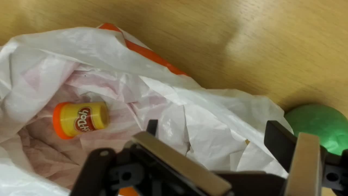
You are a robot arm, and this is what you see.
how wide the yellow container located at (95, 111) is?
40 mm.
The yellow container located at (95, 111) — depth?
259 mm.
